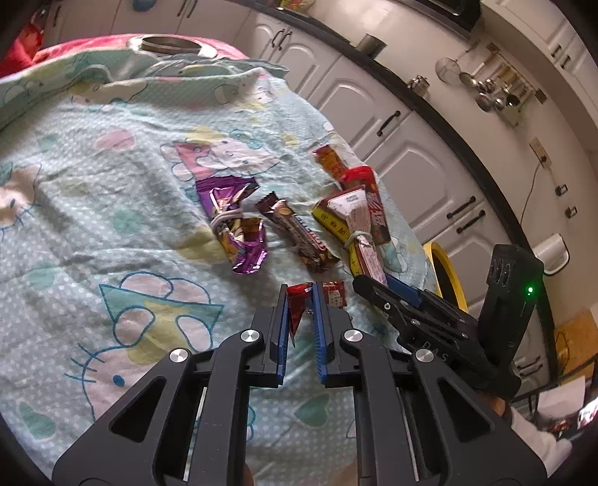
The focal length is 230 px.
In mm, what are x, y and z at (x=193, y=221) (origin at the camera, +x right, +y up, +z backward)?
(-71, 11, -145)

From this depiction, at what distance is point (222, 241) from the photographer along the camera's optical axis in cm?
14.5

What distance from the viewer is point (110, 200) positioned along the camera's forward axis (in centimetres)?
11.4

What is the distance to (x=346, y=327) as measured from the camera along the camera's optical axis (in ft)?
0.279

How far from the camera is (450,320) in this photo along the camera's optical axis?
6.49 inches

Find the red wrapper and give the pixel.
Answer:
[299, 295]

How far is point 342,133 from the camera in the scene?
856mm

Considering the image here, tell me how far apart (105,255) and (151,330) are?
0.169 ft

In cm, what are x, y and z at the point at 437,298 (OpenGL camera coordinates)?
(14.3, -6.2, -20.0)

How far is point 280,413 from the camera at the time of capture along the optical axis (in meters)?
0.111

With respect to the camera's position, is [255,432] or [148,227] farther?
[148,227]

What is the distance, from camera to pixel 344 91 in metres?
0.782

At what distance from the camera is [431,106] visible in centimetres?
98.9

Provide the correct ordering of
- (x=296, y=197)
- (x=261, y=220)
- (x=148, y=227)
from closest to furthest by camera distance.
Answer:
(x=148, y=227) → (x=261, y=220) → (x=296, y=197)

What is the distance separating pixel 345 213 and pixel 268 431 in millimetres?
186

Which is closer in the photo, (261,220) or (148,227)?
(148,227)

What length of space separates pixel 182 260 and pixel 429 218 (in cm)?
81.0

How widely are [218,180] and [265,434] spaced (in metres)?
0.175
